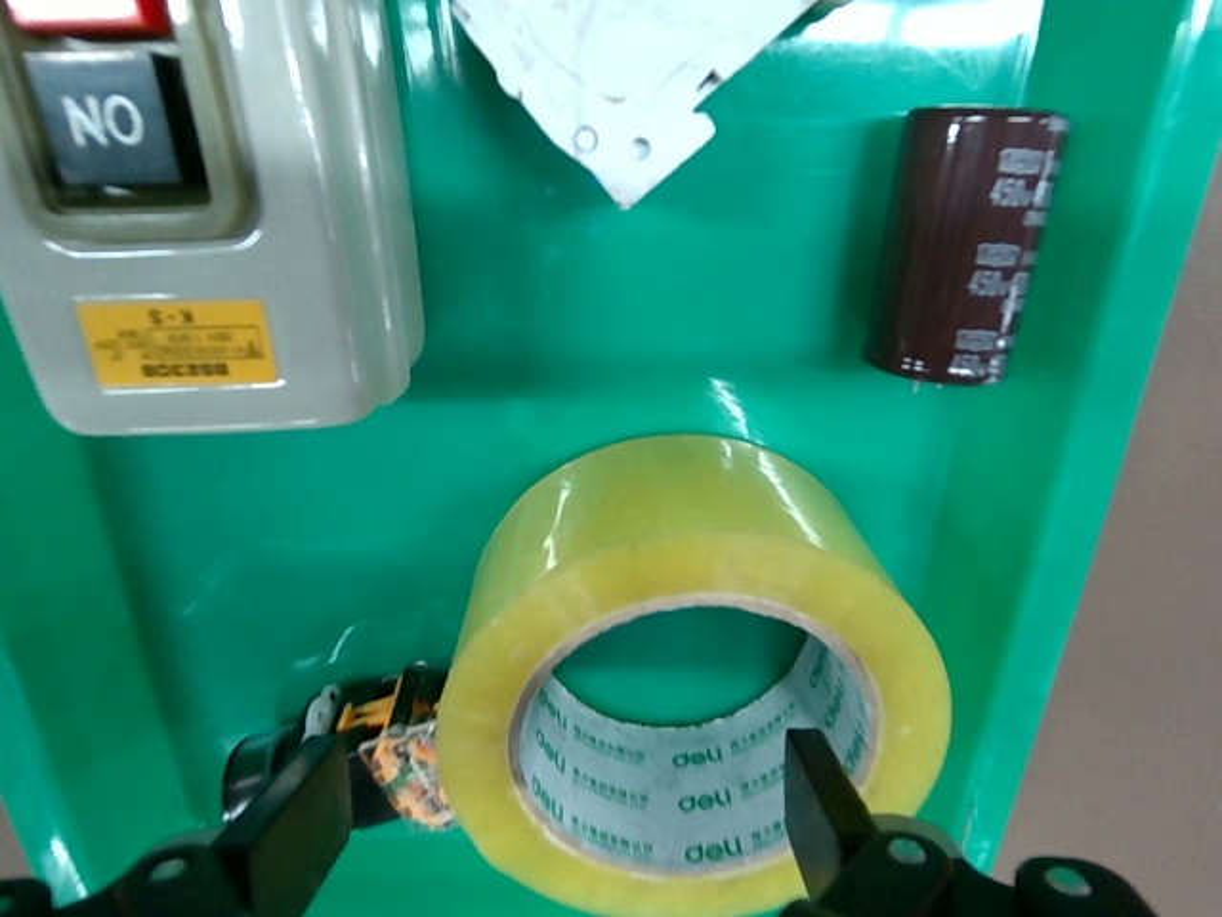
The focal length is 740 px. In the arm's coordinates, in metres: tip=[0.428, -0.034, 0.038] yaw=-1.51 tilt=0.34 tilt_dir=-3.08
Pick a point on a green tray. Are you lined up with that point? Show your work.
Green tray: pixel (193, 583)
Where the gripper would land: (578, 627)
Offset right in the picture ≈ -0.102 m
Offset up in the picture ≈ 0.016 m
Picture right, in the arm's axes = (cos(yaw), sin(yaw)) = (cos(-1.51), sin(-1.51)) = (0.061, -0.998)
Picture up, in the arm's axes = (-sin(yaw), cos(yaw)) = (0.998, 0.061)
Move = offset right * picture right + offset up * picture up = -0.102 * (0.061, -0.998) + 0.016 * (0.998, 0.061) = (0.010, 0.103) m
Target = tip + move = (0.428, -0.034) + (0.010, 0.103) = (0.438, 0.069) m
Distance to move = sqrt(0.010^2 + 0.103^2) = 0.103 m
Lined up (within 0.02 m)? 0.103 >= 0.02, so no
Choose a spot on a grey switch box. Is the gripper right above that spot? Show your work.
Grey switch box: pixel (111, 106)
Where the gripper would land: (578, 627)
Offset right in the picture ≈ -0.060 m
Offset up in the picture ≈ 0.129 m
Picture right, in the arm's axes = (cos(yaw), sin(yaw)) = (cos(-1.51), sin(-1.51)) = (0.061, -0.998)
Picture up, in the arm's axes = (-sin(yaw), cos(yaw)) = (0.998, 0.061)
Move = offset right * picture right + offset up * picture up = -0.060 * (0.061, -0.998) + 0.129 * (0.998, 0.061) = (0.125, 0.068) m
Target = tip + move = (0.428, -0.034) + (0.125, 0.068) = (0.553, 0.034) m
Distance to move = sqrt(0.125^2 + 0.068^2) = 0.142 m
Lined up (within 0.02 m)? 0.142 >= 0.02, so no
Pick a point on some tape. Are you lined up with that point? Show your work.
Tape: pixel (613, 816)
Where the gripper would land: (578, 627)
Offset right in the picture ≈ 0.010 m
Offset up in the picture ≈ -0.037 m
Picture right, in the arm's axes = (cos(yaw), sin(yaw)) = (cos(-1.51), sin(-1.51)) = (0.061, -0.998)
Picture up, in the arm's axes = (-sin(yaw), cos(yaw)) = (0.998, 0.061)
Move = offset right * picture right + offset up * picture up = 0.010 * (0.061, -0.998) + (-0.037) * (0.998, 0.061) = (-0.036, -0.012) m
Target = tip + move = (0.428, -0.034) + (-0.036, -0.012) = (0.392, -0.046) m
Distance to move = sqrt((-0.036)^2 + (-0.012)^2) = 0.038 m
Lined up (within 0.02 m)? 0.038 >= 0.02, so no
